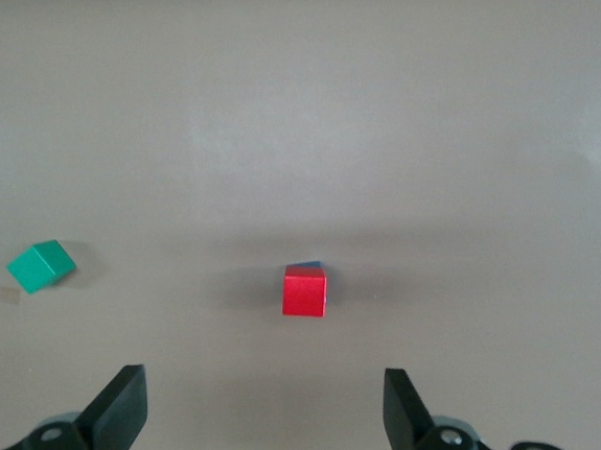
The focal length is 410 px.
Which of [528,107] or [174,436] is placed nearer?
[528,107]

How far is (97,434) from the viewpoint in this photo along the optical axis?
113 millimetres

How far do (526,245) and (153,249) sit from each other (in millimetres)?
524

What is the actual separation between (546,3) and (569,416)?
58.2 cm

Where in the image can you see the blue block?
(313, 264)

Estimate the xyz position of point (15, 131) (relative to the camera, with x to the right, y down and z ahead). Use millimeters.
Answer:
(-393, -130, 548)

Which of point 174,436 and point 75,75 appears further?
point 174,436

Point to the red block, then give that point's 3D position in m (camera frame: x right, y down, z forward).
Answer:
(303, 293), at (0.004, 0.081, 0.475)

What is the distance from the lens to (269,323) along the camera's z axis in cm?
58.0

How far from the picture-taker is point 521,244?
56.7 centimetres

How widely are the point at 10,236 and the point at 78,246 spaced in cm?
9.9

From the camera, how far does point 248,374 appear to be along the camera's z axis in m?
0.589

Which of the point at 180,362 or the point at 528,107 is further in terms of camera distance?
the point at 180,362

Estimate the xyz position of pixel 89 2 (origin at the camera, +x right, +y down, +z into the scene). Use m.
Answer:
(-0.279, -0.295, 0.529)

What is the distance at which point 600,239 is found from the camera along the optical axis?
1.857 ft

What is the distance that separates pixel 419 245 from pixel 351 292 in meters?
0.116

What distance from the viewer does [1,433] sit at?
60.1cm

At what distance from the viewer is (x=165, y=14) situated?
20.90 inches

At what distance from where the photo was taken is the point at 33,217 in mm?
562
